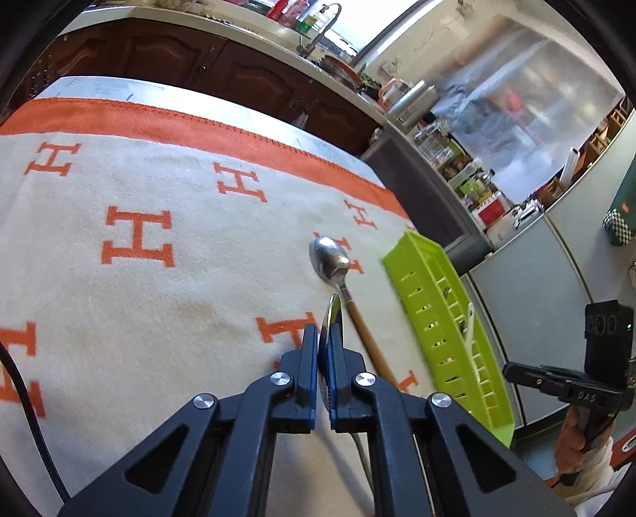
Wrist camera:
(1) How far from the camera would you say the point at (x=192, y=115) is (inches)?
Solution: approximately 8.9 inches
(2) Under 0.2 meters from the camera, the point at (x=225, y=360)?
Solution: yep
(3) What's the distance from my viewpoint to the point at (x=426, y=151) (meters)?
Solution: approximately 0.842 meters
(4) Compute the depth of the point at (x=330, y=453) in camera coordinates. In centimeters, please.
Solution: approximately 12.2 centimeters
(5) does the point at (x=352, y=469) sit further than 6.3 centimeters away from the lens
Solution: yep
